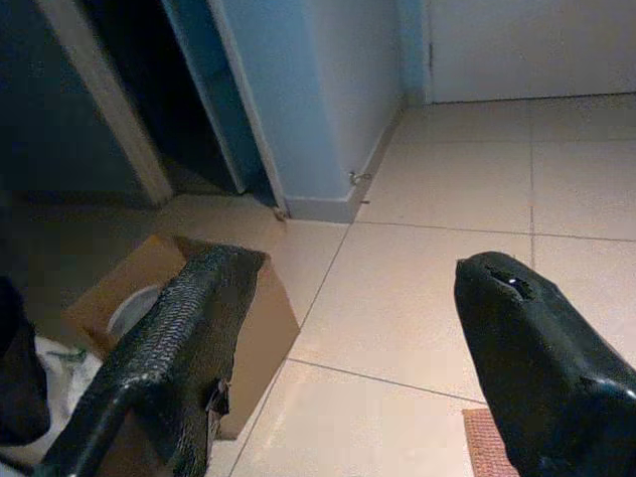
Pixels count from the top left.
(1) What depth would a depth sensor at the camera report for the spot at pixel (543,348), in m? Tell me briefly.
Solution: 0.065 m from the camera.
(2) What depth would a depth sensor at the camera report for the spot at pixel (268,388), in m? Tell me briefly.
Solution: 0.943 m from the camera.
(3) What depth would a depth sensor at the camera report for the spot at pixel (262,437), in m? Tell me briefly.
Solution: 0.866 m from the camera.
